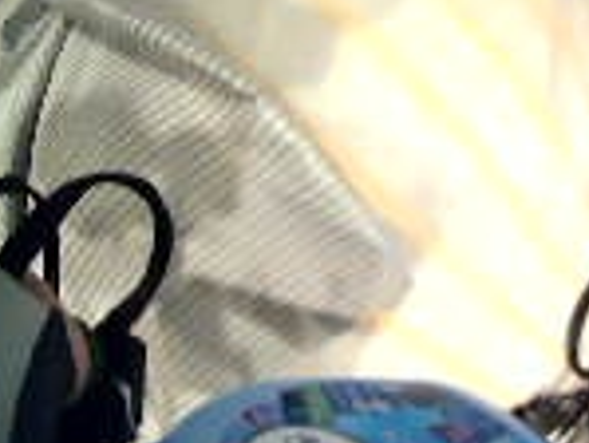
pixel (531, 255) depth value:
190 millimeters
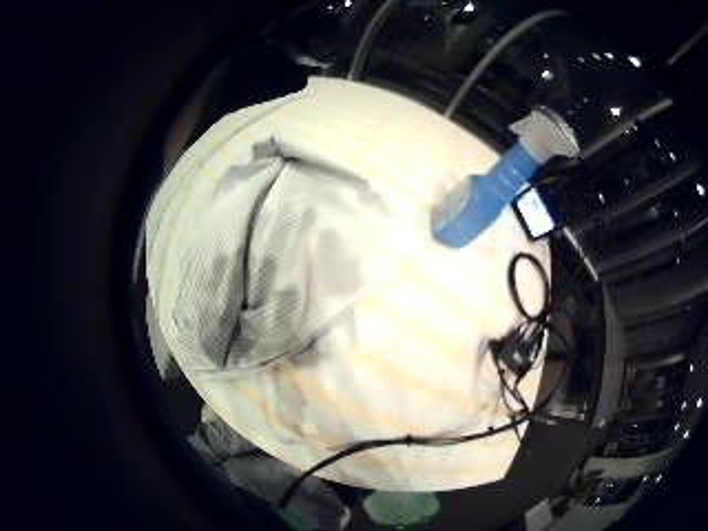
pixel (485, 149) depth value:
502 millimeters
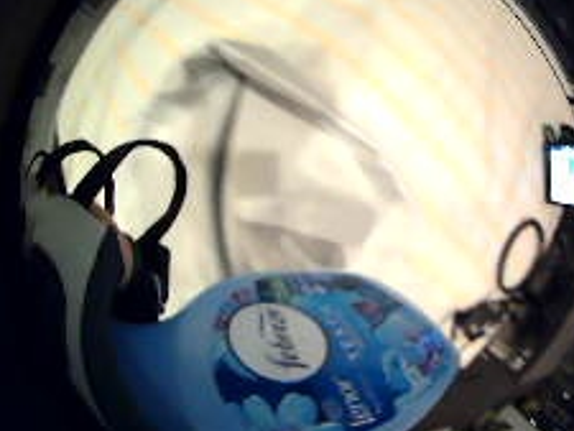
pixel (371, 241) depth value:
213 millimeters
